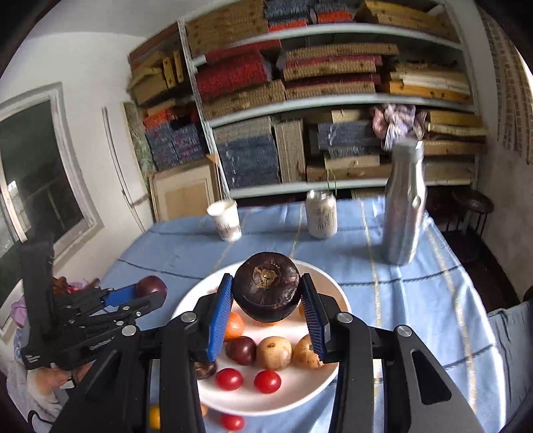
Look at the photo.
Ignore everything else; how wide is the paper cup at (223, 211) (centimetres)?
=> 6.0 cm
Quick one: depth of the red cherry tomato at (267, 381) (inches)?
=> 6.9 in
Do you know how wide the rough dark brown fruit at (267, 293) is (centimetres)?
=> 4.0 cm
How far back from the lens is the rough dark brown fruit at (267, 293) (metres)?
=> 0.109 m
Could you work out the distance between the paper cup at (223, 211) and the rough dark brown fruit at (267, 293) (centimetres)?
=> 40.7 cm
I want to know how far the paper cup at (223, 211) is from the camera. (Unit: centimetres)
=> 49.3 cm
